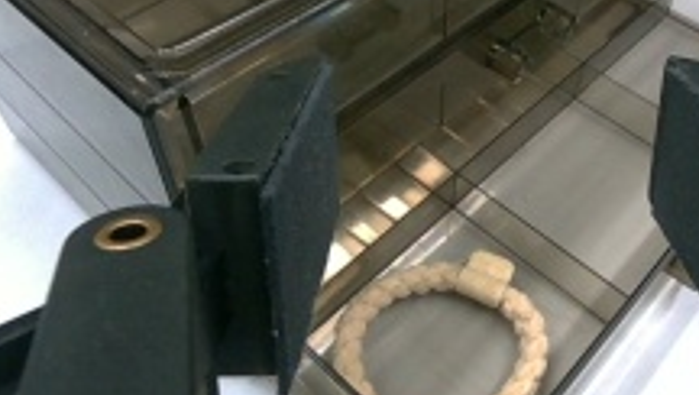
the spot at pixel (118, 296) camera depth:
2.7 inches
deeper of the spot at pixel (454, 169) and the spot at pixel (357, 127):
the spot at pixel (454, 169)
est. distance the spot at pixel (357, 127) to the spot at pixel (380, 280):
2.3 inches
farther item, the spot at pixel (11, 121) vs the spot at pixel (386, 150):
the spot at pixel (11, 121)
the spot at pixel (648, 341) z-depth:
7.9 inches
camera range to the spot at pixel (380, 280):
8.5 inches
